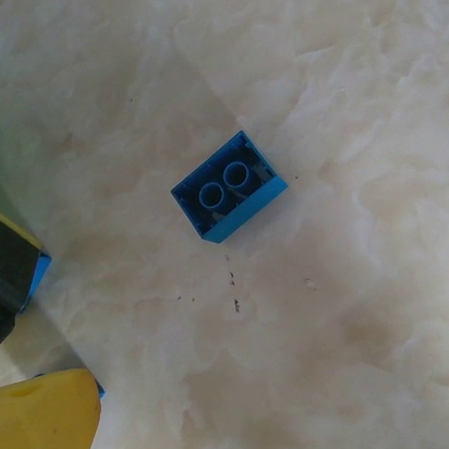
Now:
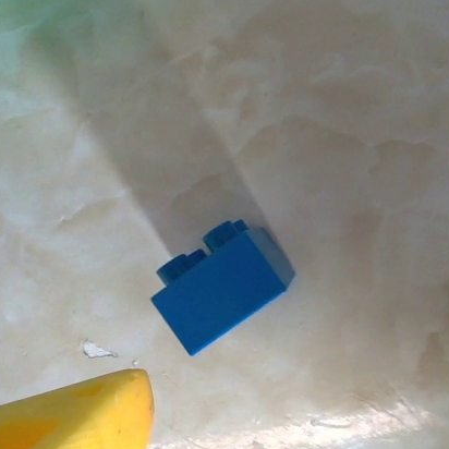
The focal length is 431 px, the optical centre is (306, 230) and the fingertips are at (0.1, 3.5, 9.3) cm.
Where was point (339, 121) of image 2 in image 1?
[112, 297]
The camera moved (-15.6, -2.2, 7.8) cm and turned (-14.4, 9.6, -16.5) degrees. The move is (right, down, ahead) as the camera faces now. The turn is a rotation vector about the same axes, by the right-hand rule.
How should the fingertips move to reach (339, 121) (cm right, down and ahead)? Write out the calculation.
Same point in image 1: (112, 297)
Lens distortion: small
Without the rotation = (112, 297) rotated by (14.4, -9.6, 16.5) degrees = (19, 115)
Shift in x = 19 - 339 = -320 px
Pixels from centre = 19 - 306 = -287 px
Depth = (focal length * move right - pixels from centre * move ahead) / shift = (431 * (-15.6) - (-287) * 7.8) / (-320) = (-6723.6 - (-2238.6)) / (-320) = -4485 / (-320) = 14.0 cm
Right of the camera = (x - centre x) * depth / focal length = (339 - 306) * 14.0 / 431 = 1.1 cm
Down from the camera = (y - centre y) * depth / focal length = (121 - 230) * 14.0 / 431 = -3.5 cm
Offset = (right, down, depth) - fingertips = (1.1, -3.5, 14.0) - (0.1, 3.5, 9.3) = (1.0, -7.0, 4.7) cm
If I closed now, would that point be between the fingertips? no
